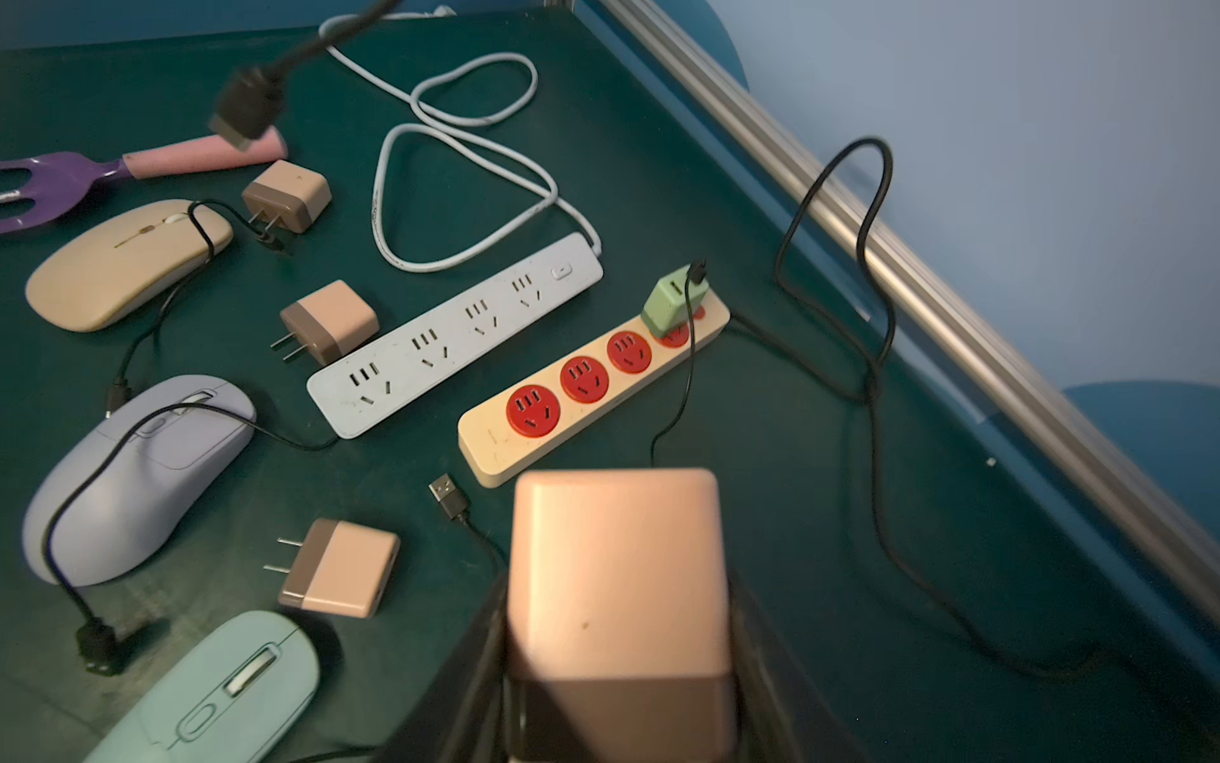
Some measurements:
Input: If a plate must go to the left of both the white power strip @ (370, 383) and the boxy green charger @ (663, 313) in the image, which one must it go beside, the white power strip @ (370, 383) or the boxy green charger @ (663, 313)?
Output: The white power strip.
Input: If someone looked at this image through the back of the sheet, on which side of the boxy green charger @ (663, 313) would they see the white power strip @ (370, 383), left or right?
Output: Right.
